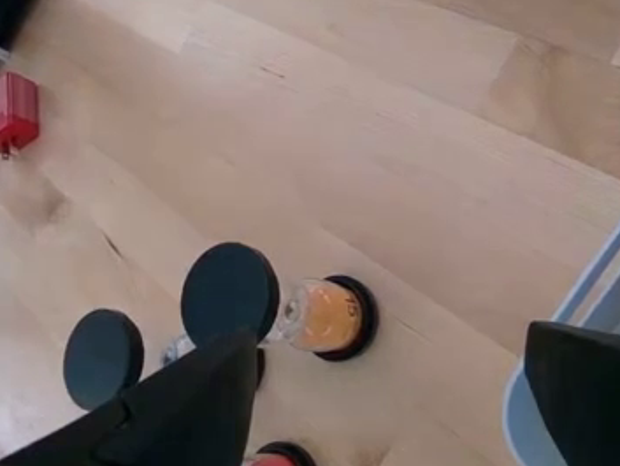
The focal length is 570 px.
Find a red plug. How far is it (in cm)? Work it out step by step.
Pixel: (9, 95)
Edge pixels: (8, 72), (11, 151)
Size in the image = sqrt((11 - 8)**2 + (151 - 72)**2) = 79 px
Real size ~ 6.8 cm
Depth = focal length * real size / size in the image = 570 * 6.8 / 79 = 49.1 cm
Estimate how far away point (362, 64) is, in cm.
33.8
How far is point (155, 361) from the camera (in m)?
0.376
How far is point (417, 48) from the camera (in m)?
0.322
